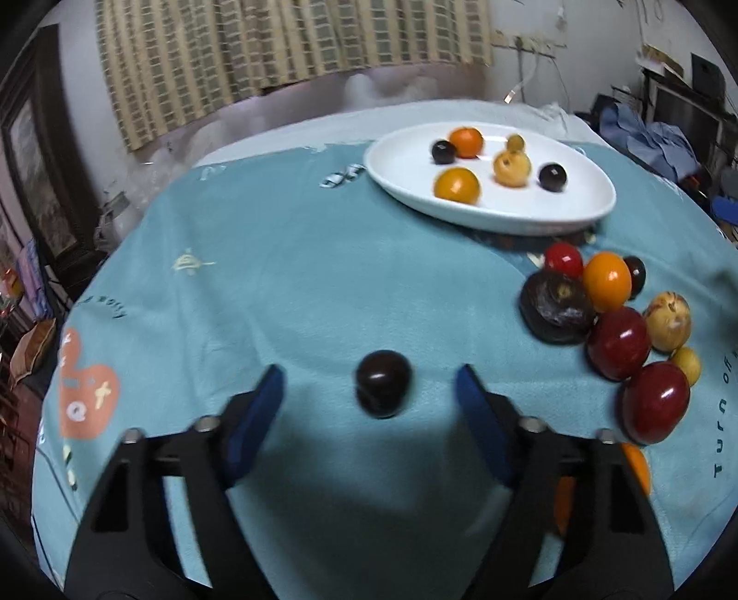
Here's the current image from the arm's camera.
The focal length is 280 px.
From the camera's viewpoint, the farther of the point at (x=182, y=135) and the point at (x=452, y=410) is the point at (x=182, y=135).
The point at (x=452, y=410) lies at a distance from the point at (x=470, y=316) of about 2.2 inches.
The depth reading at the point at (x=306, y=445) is 4.6 inches.
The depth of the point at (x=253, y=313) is 7.0 inches.
